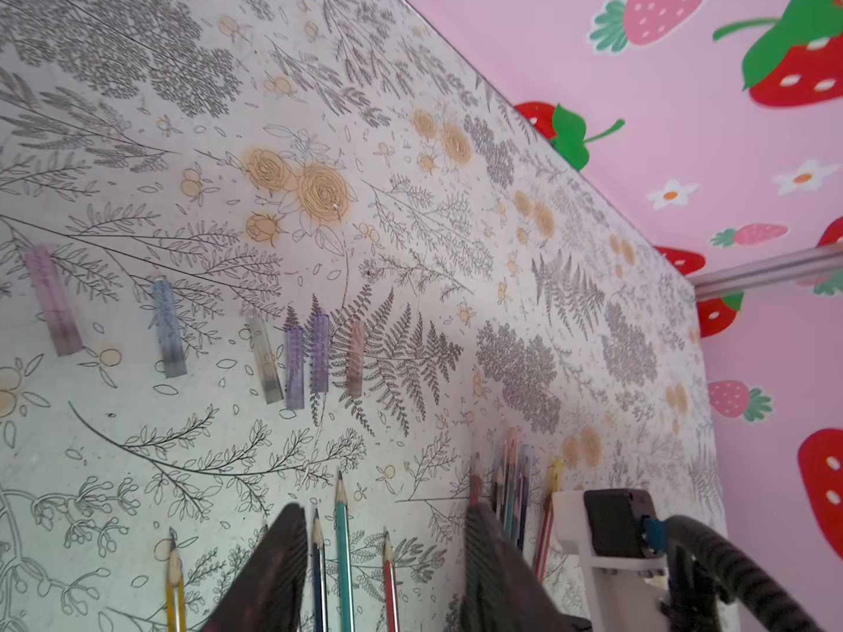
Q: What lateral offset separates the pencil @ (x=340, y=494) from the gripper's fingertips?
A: That's 3.0 centimetres to the left.
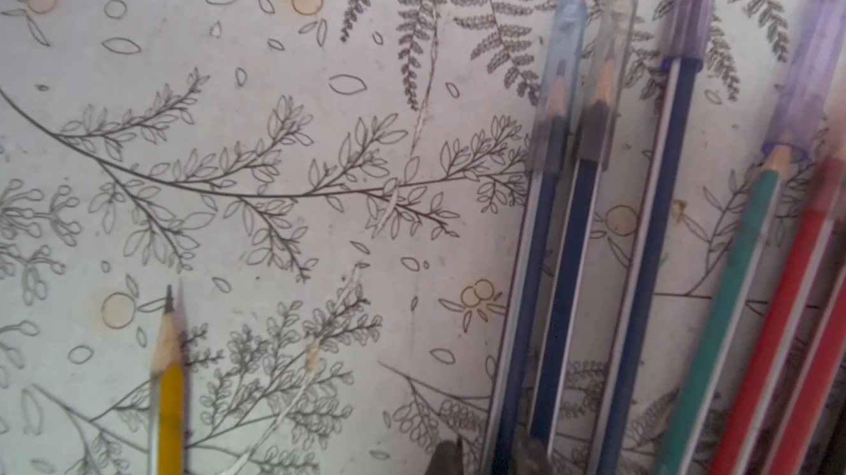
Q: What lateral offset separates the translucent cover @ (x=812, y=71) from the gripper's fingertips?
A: That's 8.5 centimetres to the right.
